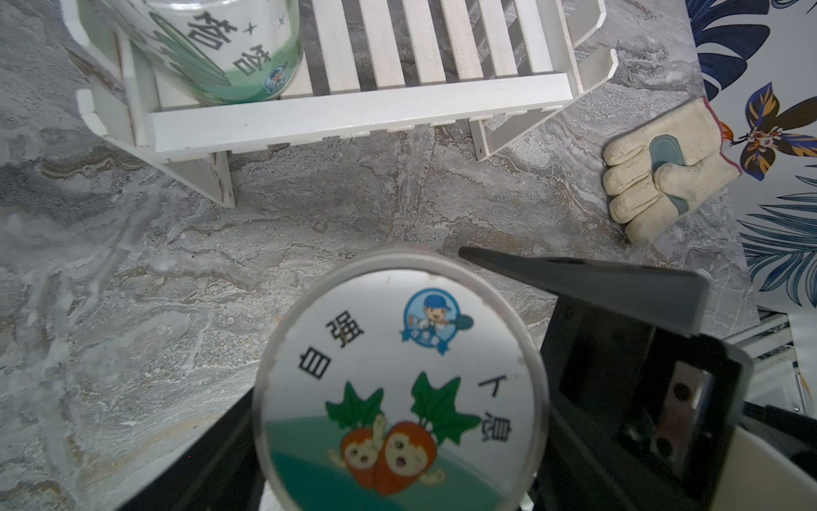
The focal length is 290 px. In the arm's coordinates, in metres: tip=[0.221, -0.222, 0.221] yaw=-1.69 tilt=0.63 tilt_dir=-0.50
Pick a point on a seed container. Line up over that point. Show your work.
Seed container: pixel (400, 380)
Spot straight below the gripper: (402, 401)
Offset right in the picture ≈ -0.006 m
Offset up in the picture ≈ 0.013 m
Picture right, in the arm's axes = (cos(yaw), sin(yaw)) = (cos(-1.69), sin(-1.69)) = (-0.119, -0.993)
Picture up, in the arm's axes = (-sin(yaw), cos(yaw)) = (0.993, -0.119)
Move = offset right · picture right + offset up · picture up = -0.006 · (-0.119, -0.993) + 0.013 · (0.993, -0.119) = (0.014, 0.004) m
Target = tip + move = (0.221, -0.222) + (0.014, 0.004) = (0.235, -0.218) m
Distance to move = √(0.014² + 0.004²) = 0.015 m
Lined up before the move (within 0.02 m)? 0.015 < 0.02, so yes
